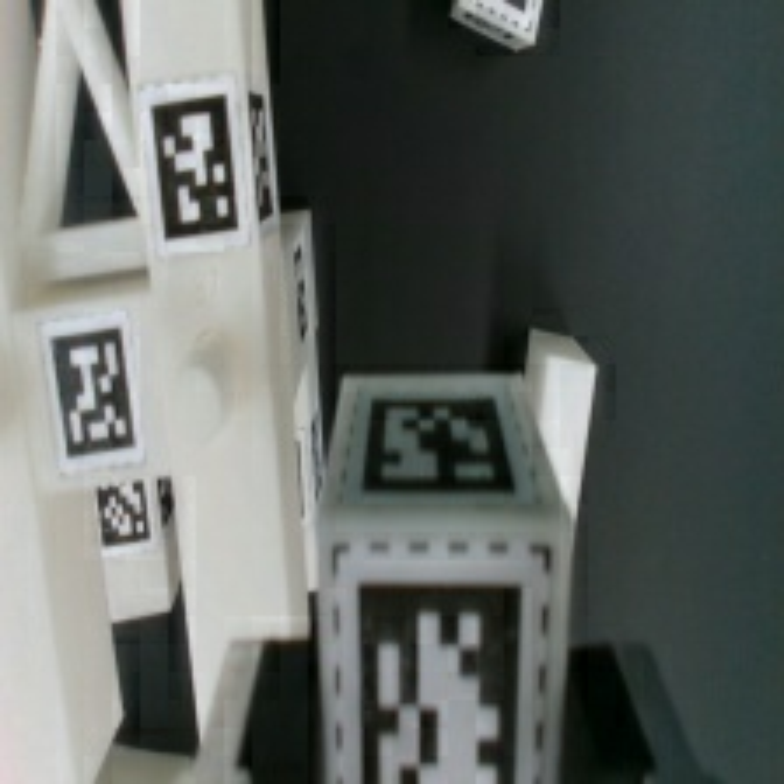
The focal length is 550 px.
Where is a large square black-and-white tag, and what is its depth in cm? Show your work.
Position in the image: (92, 362)
Edges: (50, 398), (136, 388)
Size in the image = sqrt((136 - 50)**2 + (398 - 388)**2) = 87 px
Real size ~ 2.5 cm
Depth = focal length * real size / size in the image = 550 * 2.5 / 87 = 15.8 cm
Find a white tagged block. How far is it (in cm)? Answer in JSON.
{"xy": [558, 386], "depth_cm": 23.3}
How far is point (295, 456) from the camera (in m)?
0.171
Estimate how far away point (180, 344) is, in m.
0.154
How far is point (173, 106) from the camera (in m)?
0.145
